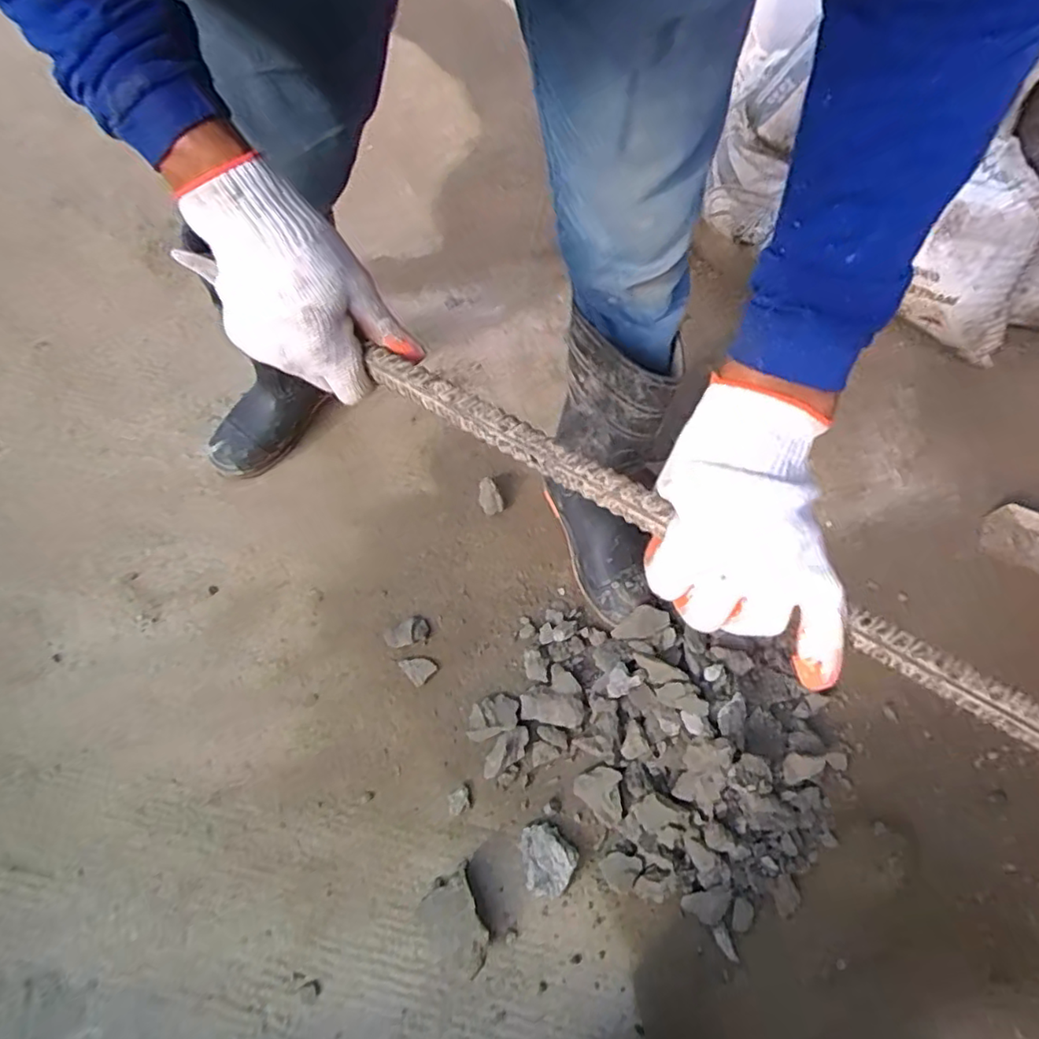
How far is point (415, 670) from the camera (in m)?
0.863
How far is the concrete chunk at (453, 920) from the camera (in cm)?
72.0
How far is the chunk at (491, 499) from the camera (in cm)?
96.8
